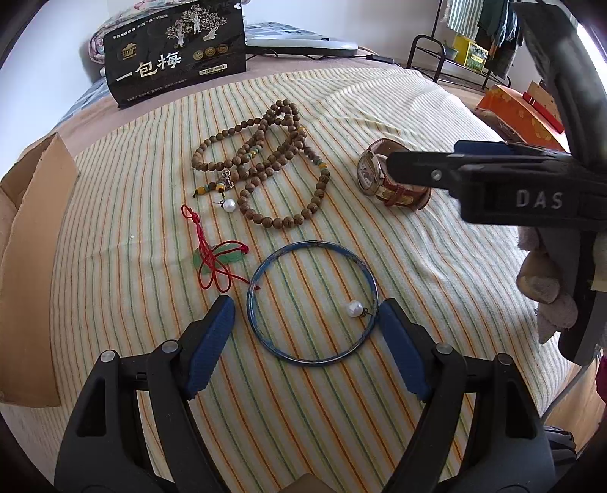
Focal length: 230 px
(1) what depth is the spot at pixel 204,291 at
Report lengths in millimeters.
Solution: Approximately 117mm
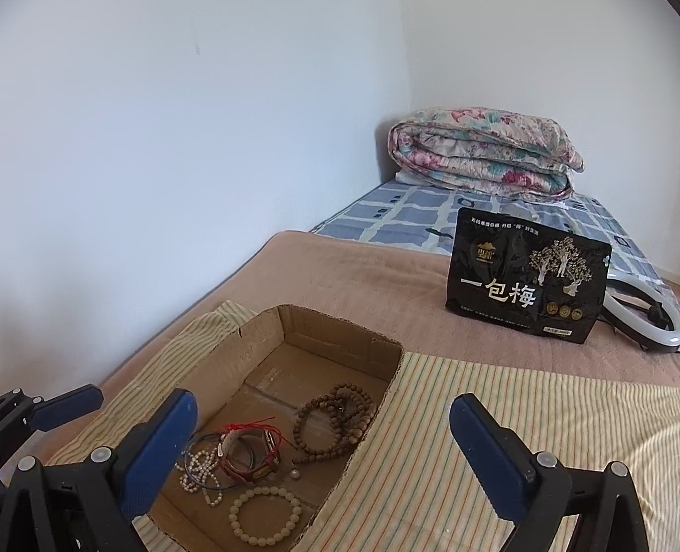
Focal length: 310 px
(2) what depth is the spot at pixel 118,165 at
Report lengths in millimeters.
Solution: Approximately 322mm
